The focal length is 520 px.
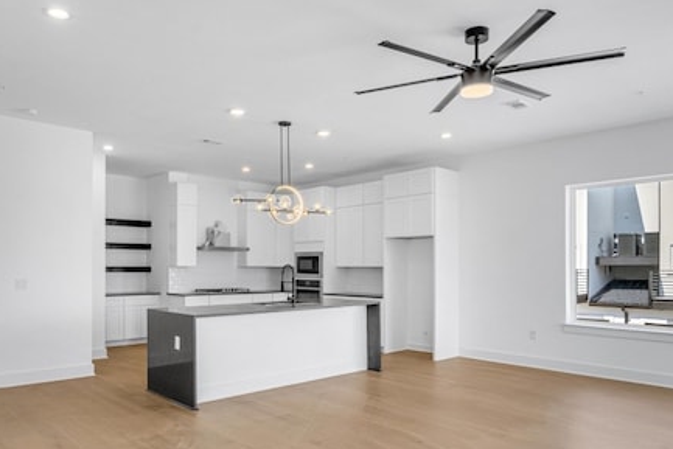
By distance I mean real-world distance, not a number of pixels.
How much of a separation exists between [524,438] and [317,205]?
5.58 m

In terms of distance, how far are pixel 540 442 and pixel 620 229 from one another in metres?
3.76

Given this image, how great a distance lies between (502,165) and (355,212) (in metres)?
2.39

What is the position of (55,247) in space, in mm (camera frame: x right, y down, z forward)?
(-3148, 265, 5668)

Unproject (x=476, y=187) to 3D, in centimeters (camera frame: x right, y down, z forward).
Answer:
(195, -51, 743)

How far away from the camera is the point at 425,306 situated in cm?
797

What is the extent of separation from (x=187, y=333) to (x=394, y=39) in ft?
10.1

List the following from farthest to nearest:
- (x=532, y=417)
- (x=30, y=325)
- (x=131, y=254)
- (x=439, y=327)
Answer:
1. (x=131, y=254)
2. (x=439, y=327)
3. (x=30, y=325)
4. (x=532, y=417)

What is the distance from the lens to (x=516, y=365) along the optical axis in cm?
674

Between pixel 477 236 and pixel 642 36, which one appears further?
pixel 477 236

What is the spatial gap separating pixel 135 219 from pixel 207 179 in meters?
1.42

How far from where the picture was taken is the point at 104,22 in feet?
11.1

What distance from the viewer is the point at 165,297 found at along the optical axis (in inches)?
325

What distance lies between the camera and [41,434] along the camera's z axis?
3772 millimetres

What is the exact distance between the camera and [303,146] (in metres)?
6.91

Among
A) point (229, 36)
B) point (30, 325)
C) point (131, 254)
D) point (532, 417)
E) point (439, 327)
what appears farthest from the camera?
point (131, 254)

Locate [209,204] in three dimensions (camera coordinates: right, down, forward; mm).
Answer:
(-2275, -345, 9189)

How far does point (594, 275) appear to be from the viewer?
6.73m

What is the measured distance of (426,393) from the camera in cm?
521

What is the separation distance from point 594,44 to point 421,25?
4.29 ft

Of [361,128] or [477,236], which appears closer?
[361,128]

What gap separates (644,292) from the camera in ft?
21.1

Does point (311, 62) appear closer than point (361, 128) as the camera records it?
Yes
